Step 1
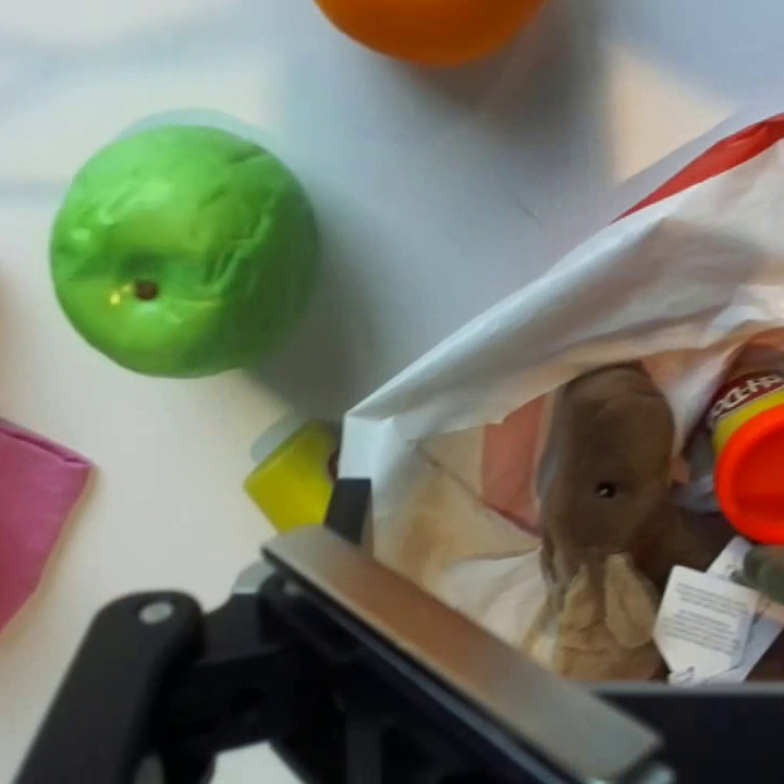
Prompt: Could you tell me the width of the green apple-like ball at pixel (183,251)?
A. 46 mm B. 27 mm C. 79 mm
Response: C

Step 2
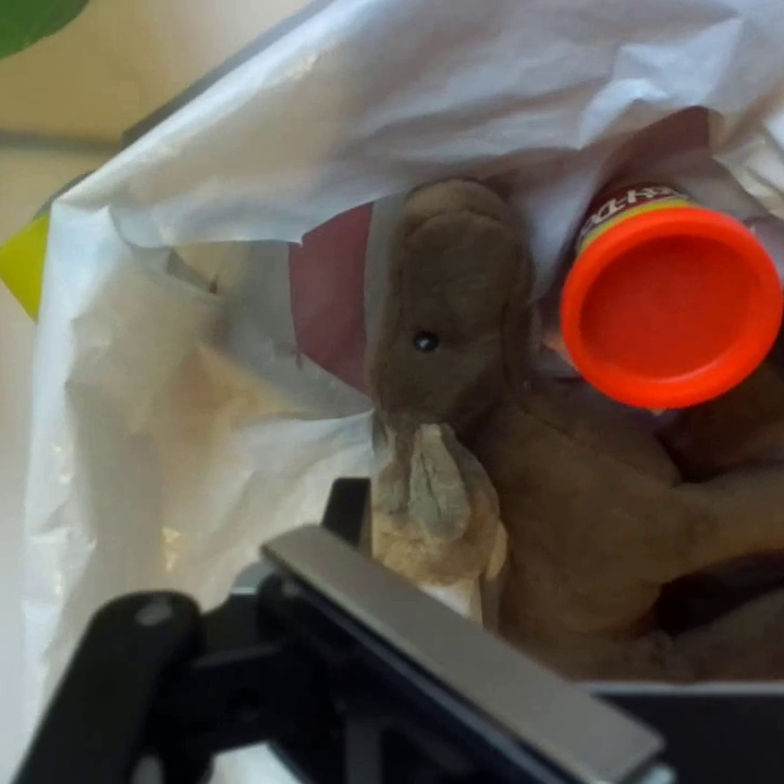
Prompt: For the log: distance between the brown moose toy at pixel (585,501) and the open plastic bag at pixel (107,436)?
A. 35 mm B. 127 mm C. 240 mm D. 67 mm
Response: B

